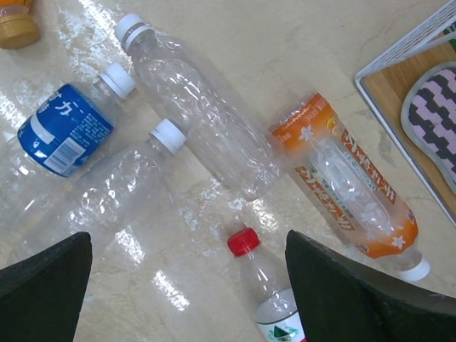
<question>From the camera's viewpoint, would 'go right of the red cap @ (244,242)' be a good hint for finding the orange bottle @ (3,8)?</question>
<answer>no</answer>
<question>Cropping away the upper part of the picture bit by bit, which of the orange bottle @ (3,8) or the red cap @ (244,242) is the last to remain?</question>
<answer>the red cap</answer>
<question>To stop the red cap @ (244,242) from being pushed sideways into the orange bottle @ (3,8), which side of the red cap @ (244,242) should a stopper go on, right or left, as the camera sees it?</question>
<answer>left</answer>
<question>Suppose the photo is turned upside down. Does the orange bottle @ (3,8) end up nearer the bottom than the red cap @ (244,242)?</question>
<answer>yes</answer>
